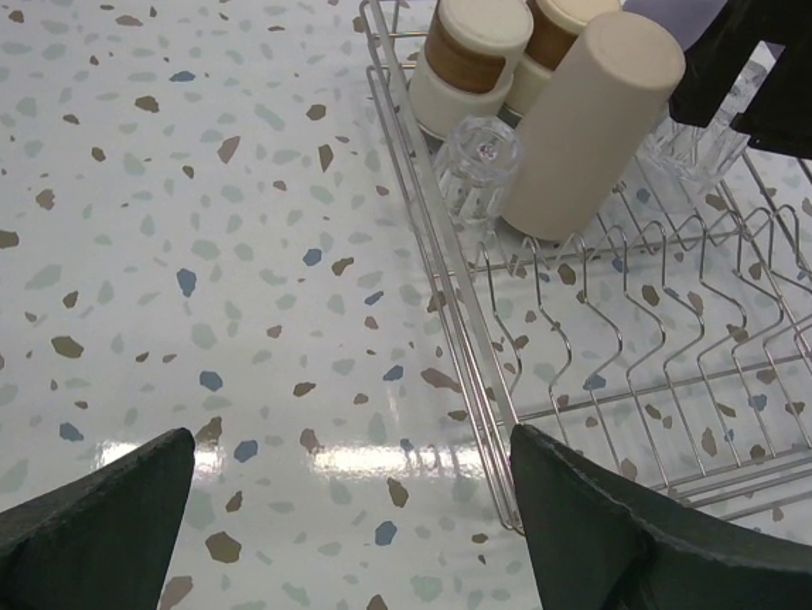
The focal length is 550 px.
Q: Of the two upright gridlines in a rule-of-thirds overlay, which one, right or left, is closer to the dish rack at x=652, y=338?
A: right
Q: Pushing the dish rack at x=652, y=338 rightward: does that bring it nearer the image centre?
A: no
